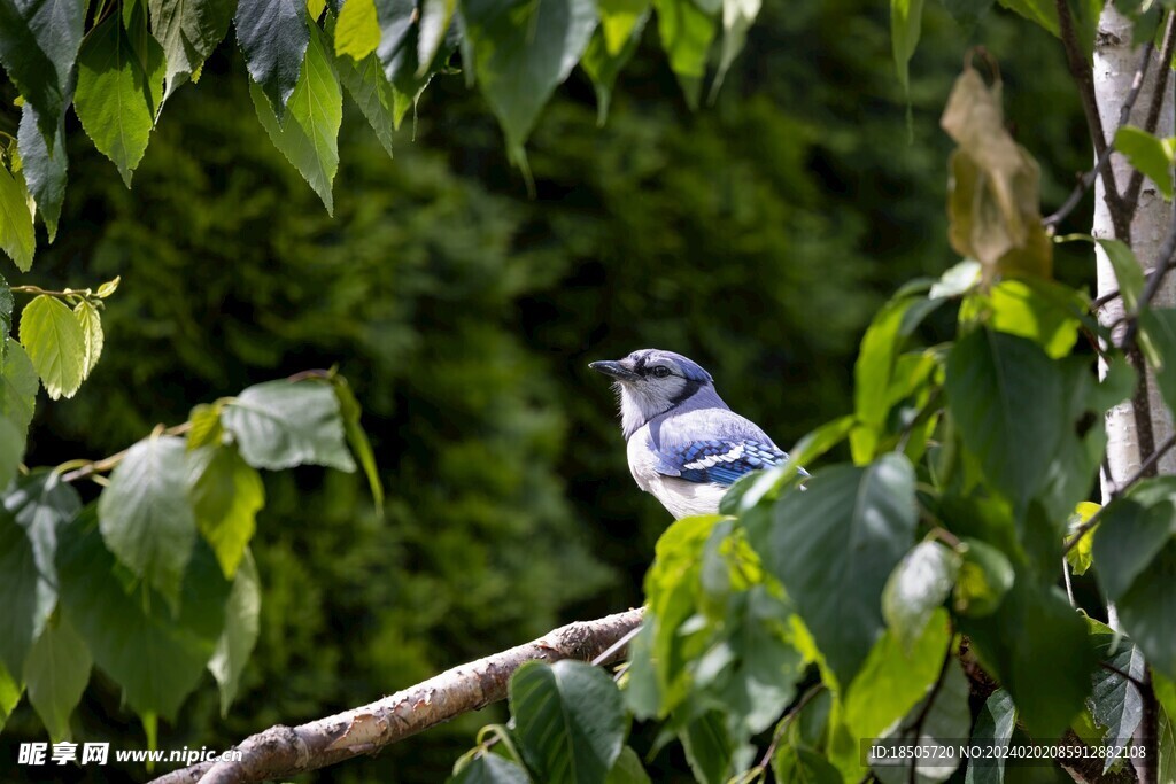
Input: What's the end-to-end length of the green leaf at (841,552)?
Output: 10.5cm or so.
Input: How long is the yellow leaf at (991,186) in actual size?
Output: close to 10.6cm
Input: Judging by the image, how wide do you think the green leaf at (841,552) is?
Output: Just about 7.4cm.
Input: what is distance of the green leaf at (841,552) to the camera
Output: It's roughly 97.2cm from the lens.
